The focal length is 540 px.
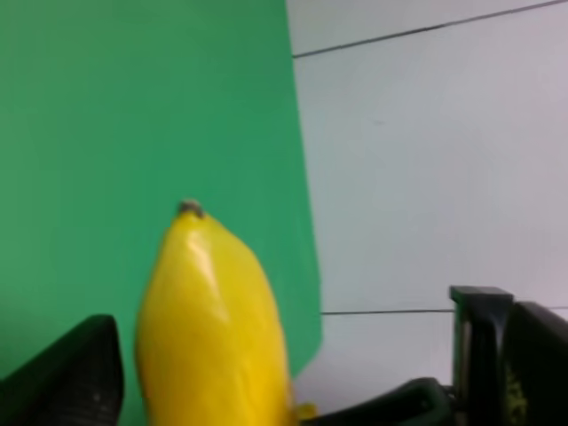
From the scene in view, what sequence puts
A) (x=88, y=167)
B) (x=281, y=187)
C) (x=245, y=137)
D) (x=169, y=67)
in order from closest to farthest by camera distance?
(x=88, y=167) < (x=169, y=67) < (x=245, y=137) < (x=281, y=187)

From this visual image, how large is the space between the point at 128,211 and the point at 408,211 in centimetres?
41.2

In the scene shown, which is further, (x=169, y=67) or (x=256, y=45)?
(x=256, y=45)

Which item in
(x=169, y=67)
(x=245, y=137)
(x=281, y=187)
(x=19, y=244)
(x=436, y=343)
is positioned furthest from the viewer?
(x=436, y=343)

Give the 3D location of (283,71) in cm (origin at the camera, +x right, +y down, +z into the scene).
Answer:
(0.0, -17.4, 67.7)

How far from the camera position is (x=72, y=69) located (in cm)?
35.4

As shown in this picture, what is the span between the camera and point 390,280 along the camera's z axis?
0.72 meters

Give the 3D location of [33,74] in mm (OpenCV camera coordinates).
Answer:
(-149, -81, 325)

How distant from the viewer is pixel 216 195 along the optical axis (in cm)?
49.3

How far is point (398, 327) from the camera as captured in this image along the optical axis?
0.72m

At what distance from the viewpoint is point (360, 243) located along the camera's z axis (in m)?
0.72

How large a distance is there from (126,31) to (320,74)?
34.1 cm

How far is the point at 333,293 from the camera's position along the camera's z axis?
2.462 feet

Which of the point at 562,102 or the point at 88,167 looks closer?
the point at 88,167

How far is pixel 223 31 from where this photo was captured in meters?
0.55

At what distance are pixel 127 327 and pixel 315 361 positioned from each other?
16.33 inches

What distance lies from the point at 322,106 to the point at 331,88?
26mm

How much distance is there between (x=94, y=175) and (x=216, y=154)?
162mm

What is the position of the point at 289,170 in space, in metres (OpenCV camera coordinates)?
(0.008, -0.048, 0.660)

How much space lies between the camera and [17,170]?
11.92 inches

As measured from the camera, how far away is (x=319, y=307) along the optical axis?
2.413 feet

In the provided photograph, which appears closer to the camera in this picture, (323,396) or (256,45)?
(256,45)

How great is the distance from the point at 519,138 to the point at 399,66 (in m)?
0.17
